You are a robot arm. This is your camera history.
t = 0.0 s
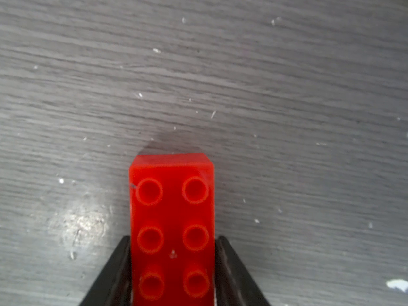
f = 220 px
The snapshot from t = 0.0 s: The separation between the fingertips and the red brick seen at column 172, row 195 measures 3.5 cm.
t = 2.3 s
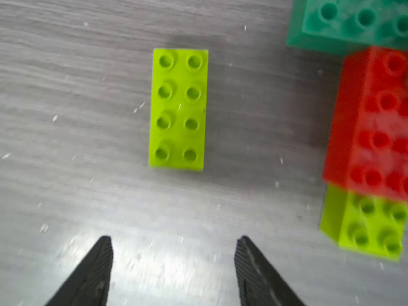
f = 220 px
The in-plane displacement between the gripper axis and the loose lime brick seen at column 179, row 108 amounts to 0.1 cm left and 3.7 cm up.
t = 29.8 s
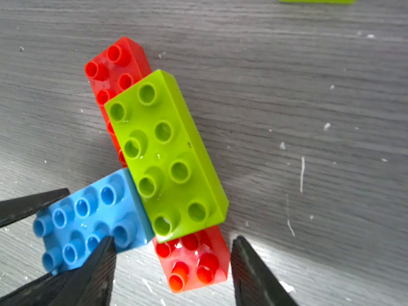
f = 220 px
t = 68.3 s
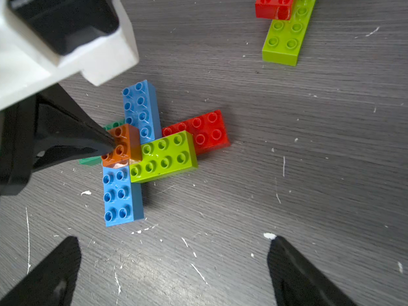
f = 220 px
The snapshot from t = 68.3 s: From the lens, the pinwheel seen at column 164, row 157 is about 19.3 cm away.
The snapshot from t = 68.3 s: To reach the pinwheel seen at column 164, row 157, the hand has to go left.
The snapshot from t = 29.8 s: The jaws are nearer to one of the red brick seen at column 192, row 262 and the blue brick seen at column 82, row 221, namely the red brick.
